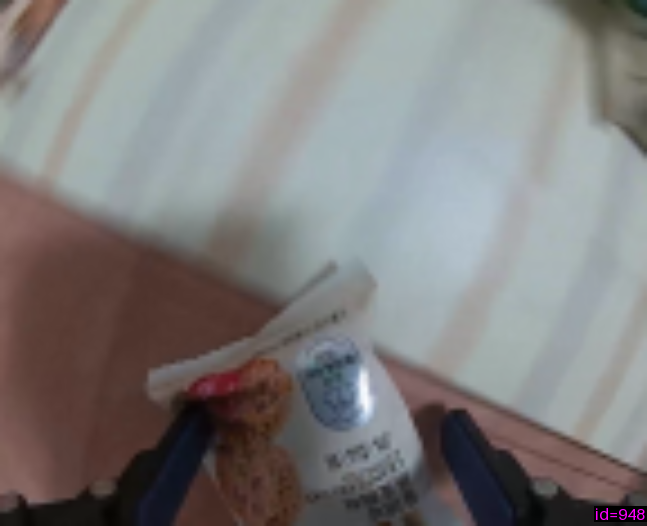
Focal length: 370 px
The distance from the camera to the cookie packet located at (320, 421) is 9.6 cm.
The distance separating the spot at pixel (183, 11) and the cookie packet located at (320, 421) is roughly 15.9 cm.
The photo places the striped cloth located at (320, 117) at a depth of 11.6 cm.
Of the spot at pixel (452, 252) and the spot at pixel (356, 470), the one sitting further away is the spot at pixel (452, 252).
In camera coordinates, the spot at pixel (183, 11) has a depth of 11.4 cm.
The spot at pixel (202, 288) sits 11.7 cm from the camera.
